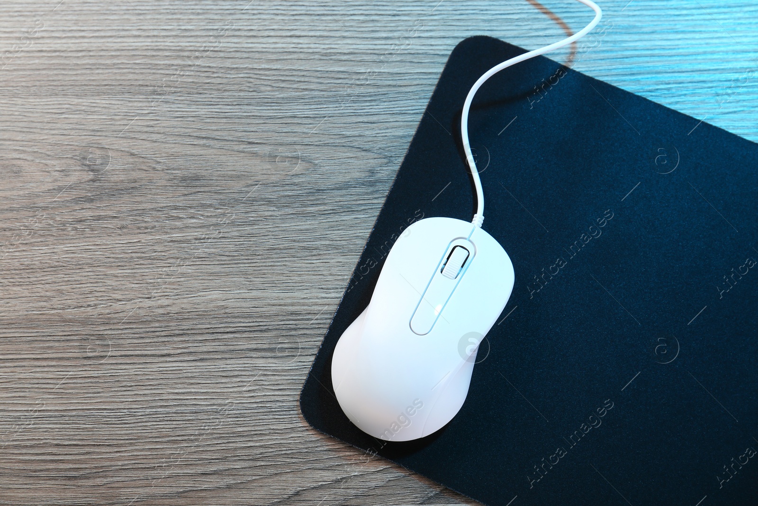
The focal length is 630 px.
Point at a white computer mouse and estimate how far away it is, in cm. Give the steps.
Position in the image: (422, 330)
Edges: (369, 433), (473, 225)
Span in the image = sqrt((473 - 369)^2 + (433 - 225)^2) = 233 px
Real span ≈ 10.6 cm
Distance from the camera = focal length * real span / span in the image = 630 * 10.6 / 233 = 28.7 cm
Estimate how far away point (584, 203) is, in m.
0.345
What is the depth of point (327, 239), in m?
0.338
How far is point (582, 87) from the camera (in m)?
0.363
